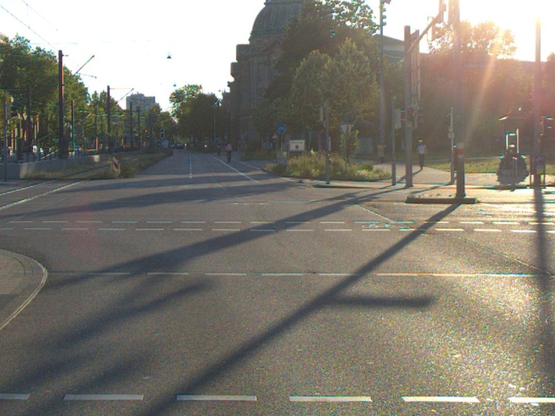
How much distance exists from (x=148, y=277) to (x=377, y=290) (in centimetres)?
277

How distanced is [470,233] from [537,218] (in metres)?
3.96

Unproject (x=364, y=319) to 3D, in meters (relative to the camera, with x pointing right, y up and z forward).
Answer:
(0.78, -0.95, 8.89)

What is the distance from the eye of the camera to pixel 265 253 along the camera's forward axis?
14.1 metres

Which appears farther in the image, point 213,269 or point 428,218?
point 428,218

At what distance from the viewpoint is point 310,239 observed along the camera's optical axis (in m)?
16.4

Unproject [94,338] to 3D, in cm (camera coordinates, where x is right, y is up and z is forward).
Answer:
(-146, -99, 776)

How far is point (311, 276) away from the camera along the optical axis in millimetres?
11755

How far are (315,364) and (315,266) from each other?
568 centimetres

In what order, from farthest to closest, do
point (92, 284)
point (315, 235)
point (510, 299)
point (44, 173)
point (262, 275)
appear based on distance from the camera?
1. point (44, 173)
2. point (315, 235)
3. point (262, 275)
4. point (92, 284)
5. point (510, 299)

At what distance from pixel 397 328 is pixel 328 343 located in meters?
0.95

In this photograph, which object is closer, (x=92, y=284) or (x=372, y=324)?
(x=372, y=324)

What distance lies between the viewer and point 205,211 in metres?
22.8

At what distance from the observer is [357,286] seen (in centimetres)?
1089

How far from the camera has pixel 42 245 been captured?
14.8m

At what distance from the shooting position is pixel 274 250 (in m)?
14.5

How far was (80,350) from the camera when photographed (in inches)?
286

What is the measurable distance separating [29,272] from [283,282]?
3117mm

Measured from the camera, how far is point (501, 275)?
12050mm

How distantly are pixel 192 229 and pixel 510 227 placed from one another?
607 cm

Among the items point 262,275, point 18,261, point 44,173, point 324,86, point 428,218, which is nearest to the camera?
point 262,275

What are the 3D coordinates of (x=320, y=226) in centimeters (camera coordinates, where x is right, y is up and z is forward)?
(82, -34, 1887)

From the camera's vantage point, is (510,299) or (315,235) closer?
(510,299)
